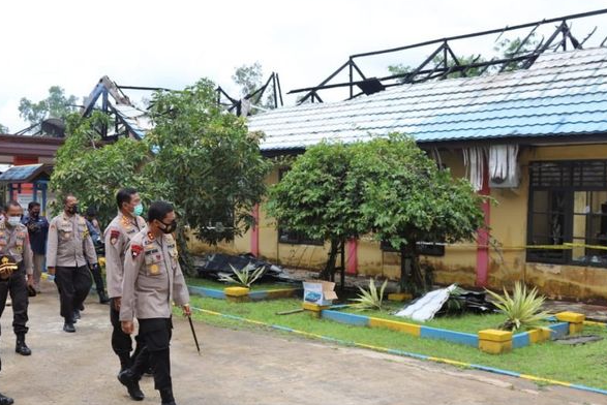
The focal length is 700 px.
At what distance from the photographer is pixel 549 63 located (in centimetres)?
1434

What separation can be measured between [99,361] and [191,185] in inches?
238

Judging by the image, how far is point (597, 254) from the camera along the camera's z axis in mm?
11697

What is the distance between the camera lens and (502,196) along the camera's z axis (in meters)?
12.7

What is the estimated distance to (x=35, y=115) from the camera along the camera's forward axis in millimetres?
75145

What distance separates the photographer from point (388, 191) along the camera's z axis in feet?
34.2

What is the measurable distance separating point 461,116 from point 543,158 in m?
1.84

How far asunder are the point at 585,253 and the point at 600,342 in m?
3.78

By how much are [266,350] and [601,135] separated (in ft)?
20.2

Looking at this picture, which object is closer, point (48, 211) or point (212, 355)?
point (212, 355)

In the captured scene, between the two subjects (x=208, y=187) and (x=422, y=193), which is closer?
(x=422, y=193)

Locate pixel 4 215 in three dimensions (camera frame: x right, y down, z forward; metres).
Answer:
(-3.63, 0.16, 8.43)

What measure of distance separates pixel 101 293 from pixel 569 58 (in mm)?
10051

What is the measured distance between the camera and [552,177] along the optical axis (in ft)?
39.8

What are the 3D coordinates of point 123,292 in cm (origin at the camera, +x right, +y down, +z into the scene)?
(-136, 69, 528)

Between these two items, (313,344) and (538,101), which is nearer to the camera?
(313,344)

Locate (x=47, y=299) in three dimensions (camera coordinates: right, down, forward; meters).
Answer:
(-4.28, 1.61, 11.58)

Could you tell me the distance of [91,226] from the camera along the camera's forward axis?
1118 cm

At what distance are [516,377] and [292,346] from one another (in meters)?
2.52

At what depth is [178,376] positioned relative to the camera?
6.66 m

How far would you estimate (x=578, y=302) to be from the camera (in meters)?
11.5

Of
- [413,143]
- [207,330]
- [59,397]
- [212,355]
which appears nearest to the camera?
[59,397]

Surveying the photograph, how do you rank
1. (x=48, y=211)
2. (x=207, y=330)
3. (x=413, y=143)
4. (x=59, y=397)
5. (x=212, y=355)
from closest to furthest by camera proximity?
1. (x=59, y=397)
2. (x=212, y=355)
3. (x=207, y=330)
4. (x=413, y=143)
5. (x=48, y=211)
